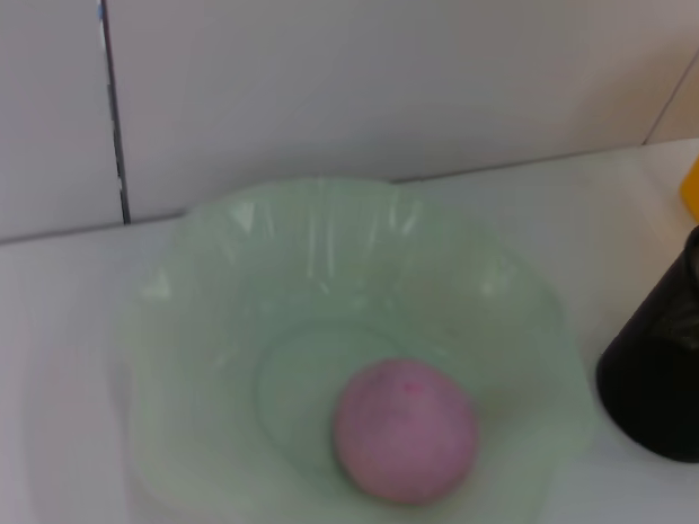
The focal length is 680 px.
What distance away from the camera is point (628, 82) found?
19.24 inches

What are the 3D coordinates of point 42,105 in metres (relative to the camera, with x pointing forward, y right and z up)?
(0.333, -0.148, 0.075)

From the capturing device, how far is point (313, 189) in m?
0.37

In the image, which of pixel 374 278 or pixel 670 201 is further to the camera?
pixel 670 201

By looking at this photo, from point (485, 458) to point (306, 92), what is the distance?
21.6 cm

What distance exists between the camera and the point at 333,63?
1.242 feet

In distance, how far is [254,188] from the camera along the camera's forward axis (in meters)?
0.36

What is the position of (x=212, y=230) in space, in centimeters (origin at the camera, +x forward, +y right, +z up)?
(34.8, -6.9, 1.6)

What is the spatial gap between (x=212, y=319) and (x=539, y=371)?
163 millimetres

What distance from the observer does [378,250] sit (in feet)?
1.27

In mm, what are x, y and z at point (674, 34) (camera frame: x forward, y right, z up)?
(470, 218, 153)

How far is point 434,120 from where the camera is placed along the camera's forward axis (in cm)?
44.3

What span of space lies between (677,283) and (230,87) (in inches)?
9.43

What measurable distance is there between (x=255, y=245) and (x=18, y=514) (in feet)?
0.54

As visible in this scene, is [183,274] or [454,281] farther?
[454,281]

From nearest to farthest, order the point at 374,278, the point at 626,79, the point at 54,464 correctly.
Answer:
1. the point at 54,464
2. the point at 374,278
3. the point at 626,79

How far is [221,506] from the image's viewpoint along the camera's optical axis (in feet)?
0.84

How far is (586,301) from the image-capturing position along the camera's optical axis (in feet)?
1.40

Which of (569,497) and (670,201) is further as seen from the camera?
(670,201)

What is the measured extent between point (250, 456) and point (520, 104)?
29.2 centimetres

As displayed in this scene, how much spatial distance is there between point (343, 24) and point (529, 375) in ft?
0.67

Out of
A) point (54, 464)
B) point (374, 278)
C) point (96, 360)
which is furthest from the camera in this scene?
point (374, 278)

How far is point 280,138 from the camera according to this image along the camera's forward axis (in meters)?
0.40
